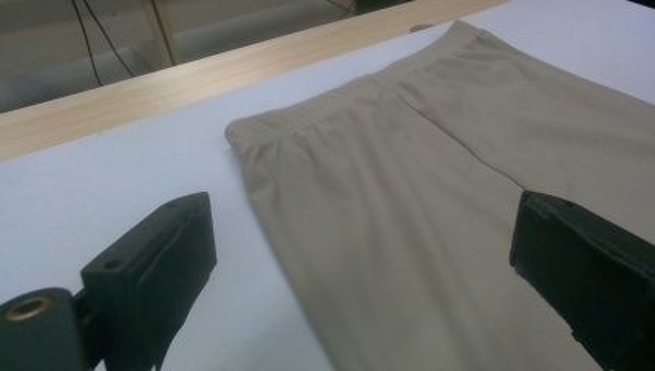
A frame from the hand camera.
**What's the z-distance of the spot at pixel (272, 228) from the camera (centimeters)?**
17.5cm.

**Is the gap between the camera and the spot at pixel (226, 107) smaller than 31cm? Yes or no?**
Yes.

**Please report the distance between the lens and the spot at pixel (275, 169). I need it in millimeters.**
198mm.

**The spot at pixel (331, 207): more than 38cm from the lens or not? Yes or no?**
No.

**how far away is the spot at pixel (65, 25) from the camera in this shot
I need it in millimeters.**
1011mm.

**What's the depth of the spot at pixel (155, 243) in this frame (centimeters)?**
6.9cm.

